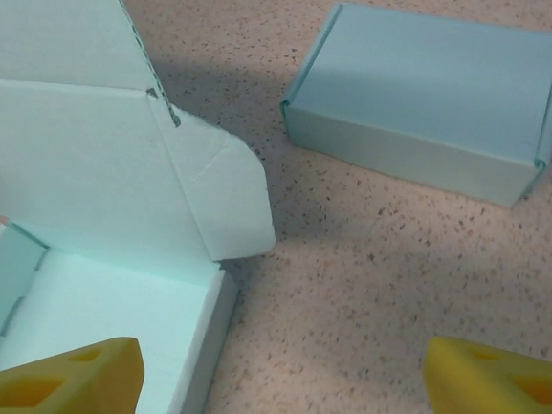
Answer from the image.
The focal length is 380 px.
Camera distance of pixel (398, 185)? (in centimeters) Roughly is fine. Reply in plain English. From the lens, pixel (398, 185) is about 25 centimeters away.
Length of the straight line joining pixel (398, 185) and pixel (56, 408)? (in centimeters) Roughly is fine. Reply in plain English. Between pixel (398, 185) and pixel (56, 408), the distance is 22 centimeters.
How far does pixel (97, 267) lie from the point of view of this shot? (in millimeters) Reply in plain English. The camera sees pixel (97, 267) at a depth of 251 millimeters.
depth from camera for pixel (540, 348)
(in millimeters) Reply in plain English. From the lens, pixel (540, 348) is about 190 millimeters away.
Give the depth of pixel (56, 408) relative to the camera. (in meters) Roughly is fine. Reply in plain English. The range from the camera to pixel (56, 408) is 0.06 meters.
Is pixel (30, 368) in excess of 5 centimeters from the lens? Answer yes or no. Yes
